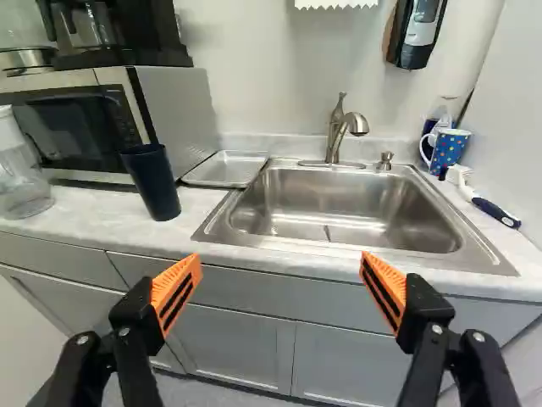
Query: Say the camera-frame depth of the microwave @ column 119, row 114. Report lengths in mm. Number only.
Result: 477
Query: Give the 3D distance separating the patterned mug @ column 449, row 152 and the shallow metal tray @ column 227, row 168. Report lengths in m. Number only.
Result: 0.752
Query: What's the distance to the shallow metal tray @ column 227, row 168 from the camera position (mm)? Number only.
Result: 773
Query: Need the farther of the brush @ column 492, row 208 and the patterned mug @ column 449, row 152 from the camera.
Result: patterned mug
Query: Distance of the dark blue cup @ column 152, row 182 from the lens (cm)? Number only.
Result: 43.6
